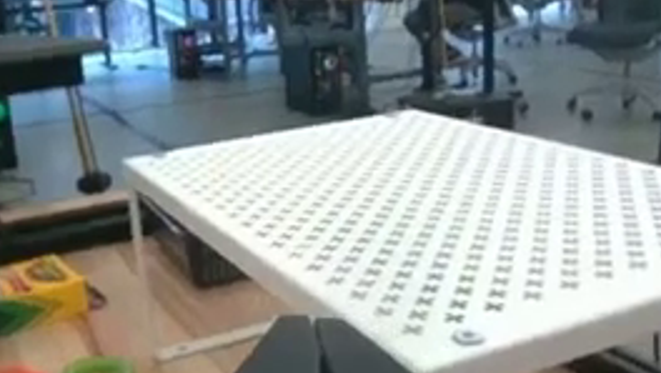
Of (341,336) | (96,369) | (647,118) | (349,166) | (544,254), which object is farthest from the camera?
(647,118)

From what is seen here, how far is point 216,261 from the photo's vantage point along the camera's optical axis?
641mm

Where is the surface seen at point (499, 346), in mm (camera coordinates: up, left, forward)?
(-47, -49, 244)

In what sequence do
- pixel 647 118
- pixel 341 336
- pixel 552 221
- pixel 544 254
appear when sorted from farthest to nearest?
pixel 647 118
pixel 552 221
pixel 544 254
pixel 341 336

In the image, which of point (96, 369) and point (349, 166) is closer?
point (349, 166)

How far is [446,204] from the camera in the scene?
383 mm

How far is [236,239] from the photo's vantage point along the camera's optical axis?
1.147 feet

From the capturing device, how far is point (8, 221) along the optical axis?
0.780m

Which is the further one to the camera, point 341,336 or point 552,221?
point 552,221

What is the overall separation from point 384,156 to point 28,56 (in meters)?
0.922

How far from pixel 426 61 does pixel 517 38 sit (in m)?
1.319

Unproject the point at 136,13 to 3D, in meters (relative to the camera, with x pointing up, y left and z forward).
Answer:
(1.023, 1.157, 4.752)

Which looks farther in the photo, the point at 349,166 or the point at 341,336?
the point at 349,166

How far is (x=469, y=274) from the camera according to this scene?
0.298m

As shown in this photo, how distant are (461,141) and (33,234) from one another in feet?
1.465

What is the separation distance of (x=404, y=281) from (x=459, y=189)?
4.71 inches

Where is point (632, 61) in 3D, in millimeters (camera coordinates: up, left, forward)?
(665, -1595, 4540)

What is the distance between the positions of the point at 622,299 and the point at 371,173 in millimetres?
185

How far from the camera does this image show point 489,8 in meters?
4.432

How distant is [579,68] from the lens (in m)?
5.103

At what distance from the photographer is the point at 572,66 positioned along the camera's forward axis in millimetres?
5107

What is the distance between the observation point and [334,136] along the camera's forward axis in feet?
1.738

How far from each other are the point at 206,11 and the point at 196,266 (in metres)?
4.488
